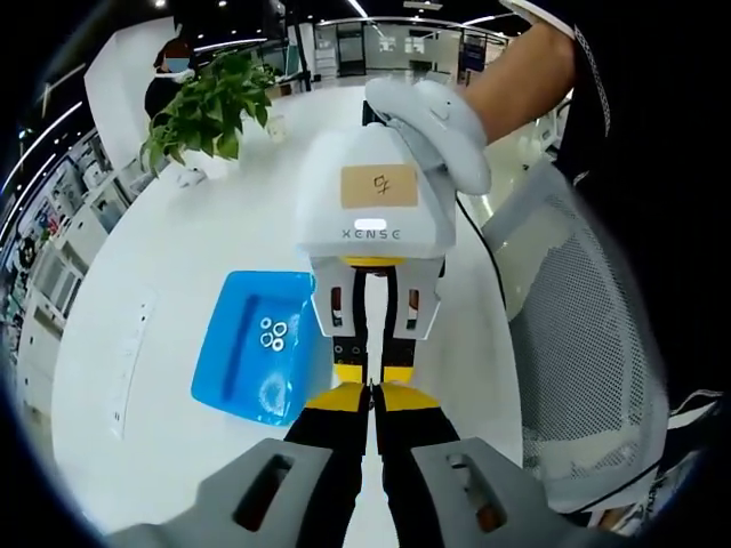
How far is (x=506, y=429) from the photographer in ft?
0.63

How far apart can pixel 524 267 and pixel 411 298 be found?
26.9 cm

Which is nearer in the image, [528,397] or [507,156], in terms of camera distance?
[528,397]

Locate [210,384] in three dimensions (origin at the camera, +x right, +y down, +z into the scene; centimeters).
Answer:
(-18.1, 12.3, 20.9)

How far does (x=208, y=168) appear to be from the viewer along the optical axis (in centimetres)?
52.1

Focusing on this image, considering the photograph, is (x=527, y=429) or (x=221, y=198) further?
(x=221, y=198)

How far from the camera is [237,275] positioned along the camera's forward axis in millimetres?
271

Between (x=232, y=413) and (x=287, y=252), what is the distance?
0.814ft

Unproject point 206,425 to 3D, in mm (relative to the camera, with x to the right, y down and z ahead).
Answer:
(-201, 183, 201)

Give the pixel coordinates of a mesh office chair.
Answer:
(571, 297)

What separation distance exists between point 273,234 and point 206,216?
221mm

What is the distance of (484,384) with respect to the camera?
23.0 centimetres

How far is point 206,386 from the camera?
0.20m

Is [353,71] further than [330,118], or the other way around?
[353,71]

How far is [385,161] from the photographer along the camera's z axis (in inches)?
3.01

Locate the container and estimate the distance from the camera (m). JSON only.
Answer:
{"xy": [257, 355], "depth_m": 0.258}

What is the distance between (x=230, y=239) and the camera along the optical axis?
15.25 inches

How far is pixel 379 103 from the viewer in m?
0.07

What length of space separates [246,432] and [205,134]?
576 mm
